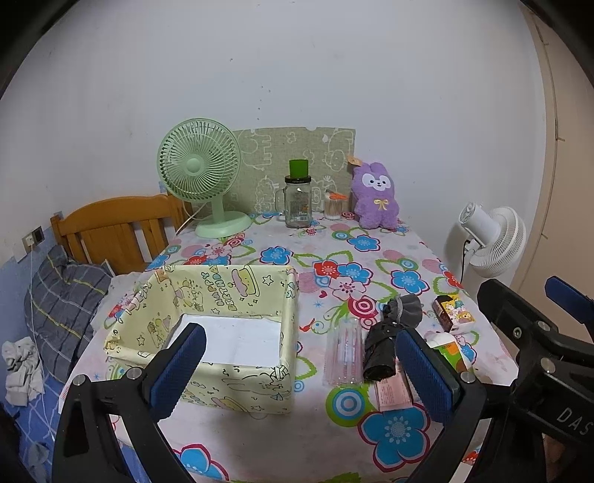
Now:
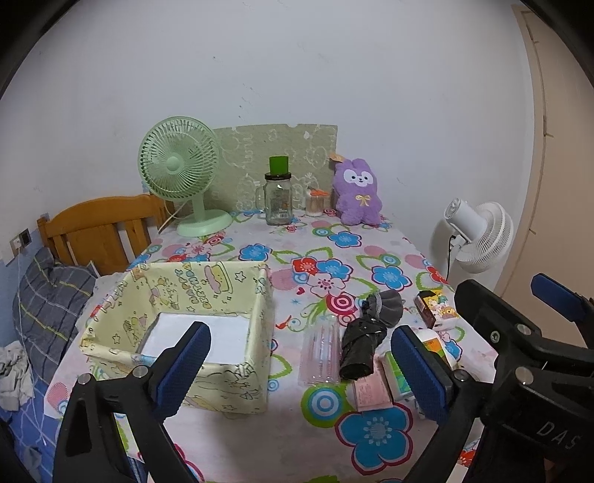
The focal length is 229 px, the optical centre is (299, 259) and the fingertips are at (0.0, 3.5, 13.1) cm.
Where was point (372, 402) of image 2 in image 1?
[393, 402]
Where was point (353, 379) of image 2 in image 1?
[376, 380]
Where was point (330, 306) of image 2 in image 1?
[352, 309]
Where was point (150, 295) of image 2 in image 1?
[174, 296]
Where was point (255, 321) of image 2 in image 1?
[288, 325]
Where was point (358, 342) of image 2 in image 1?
[381, 345]
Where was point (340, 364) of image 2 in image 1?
[364, 366]
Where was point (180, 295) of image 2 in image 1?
[205, 297]
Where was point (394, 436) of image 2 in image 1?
[412, 434]
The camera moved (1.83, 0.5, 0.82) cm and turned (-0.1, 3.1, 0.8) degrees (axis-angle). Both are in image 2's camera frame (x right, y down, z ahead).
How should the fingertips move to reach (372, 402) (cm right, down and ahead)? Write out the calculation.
In image 1: (393, 402)
Lens distortion: too large to triangulate
Depth ~ 20.1 cm
Right of the camera ~ 7.8 cm
Down from the camera ~ 15.2 cm
From the fingertips = (right, down, depth) - fingertips = (7.8, 15.2, 20.1) - (0.0, 3.5, 13.1) = (7.8, 11.7, 7.0) cm
Between the fingers? no
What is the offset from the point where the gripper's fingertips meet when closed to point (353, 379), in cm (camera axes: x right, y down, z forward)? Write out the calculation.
In image 1: (376, 380)
Lens distortion: too large to triangulate
Depth ~ 22.2 cm
Right of the camera ~ 6.0 cm
Down from the camera ~ 13.1 cm
From the fingertips = (right, down, depth) - fingertips = (6.0, 13.1, 22.2) - (0.0, 3.5, 13.1) = (6.0, 9.6, 9.1) cm
Between the fingers? no
